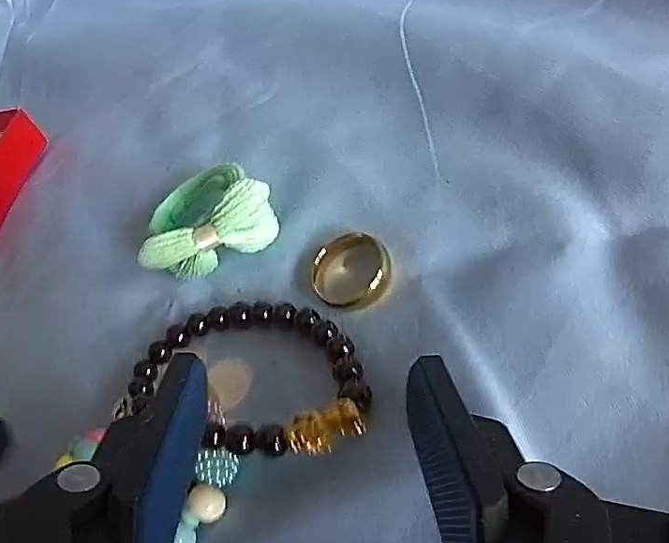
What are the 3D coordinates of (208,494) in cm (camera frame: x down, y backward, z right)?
(5.6, -13.4, -3.1)

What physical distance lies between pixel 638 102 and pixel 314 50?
0.404 ft

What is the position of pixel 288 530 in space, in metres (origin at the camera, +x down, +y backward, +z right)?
(0.061, -0.125, -0.010)

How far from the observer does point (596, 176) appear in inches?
5.54

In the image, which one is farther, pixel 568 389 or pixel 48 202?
pixel 48 202

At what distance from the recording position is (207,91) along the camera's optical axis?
23.2cm

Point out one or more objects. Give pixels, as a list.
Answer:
- bead bracelet (254,383)

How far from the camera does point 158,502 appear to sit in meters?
0.081

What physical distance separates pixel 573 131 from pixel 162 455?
13.1cm

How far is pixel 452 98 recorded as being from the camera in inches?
6.74

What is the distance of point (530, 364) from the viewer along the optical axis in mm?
125

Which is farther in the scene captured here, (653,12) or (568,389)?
(653,12)

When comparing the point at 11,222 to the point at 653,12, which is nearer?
the point at 653,12

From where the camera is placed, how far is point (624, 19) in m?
0.154

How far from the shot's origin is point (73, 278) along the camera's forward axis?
0.687 feet

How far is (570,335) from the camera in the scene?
0.125 m

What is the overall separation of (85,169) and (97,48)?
0.097 m

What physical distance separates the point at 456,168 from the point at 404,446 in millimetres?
80
